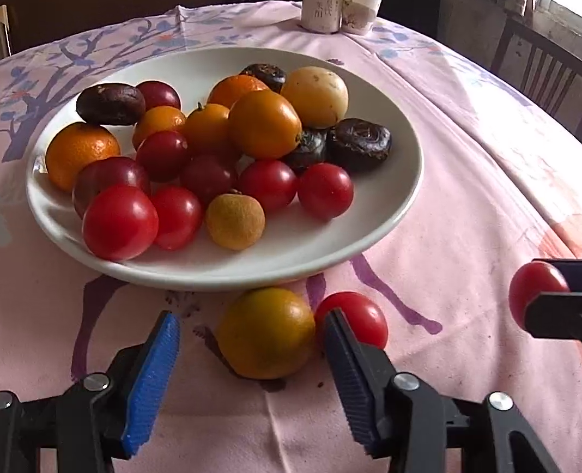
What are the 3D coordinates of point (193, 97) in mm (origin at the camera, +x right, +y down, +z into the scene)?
(-82, -120, 262)

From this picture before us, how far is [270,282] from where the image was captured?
0.415ft

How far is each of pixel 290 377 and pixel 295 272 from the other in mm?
46

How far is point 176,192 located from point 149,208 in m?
0.026

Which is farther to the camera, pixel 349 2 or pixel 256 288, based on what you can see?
pixel 349 2

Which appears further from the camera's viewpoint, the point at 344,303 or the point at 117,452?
the point at 344,303

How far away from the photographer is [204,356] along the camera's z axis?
0.135m

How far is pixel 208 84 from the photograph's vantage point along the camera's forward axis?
27.4 cm

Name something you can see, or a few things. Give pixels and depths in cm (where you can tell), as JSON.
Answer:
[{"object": "red tomato", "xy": [359, 316], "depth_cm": 13.2}, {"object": "paper cup", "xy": [360, 8], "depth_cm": 44.9}, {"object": "can", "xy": [321, 5], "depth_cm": 43.8}, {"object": "white plate", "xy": [392, 210], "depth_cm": 16.2}, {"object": "wooden chair", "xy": [550, 79]}]

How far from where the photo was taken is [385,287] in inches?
6.71

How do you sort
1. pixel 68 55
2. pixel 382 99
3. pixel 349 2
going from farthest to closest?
pixel 349 2, pixel 68 55, pixel 382 99

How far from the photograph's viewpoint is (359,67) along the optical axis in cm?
37.0

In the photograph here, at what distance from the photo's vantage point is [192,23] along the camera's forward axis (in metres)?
0.456

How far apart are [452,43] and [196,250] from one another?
1768 mm

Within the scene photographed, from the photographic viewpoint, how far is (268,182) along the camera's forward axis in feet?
0.554

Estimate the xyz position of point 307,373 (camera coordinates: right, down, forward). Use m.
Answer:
(0.008, 0.059, 0.136)

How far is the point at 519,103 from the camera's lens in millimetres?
376

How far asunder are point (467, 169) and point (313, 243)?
0.564 ft
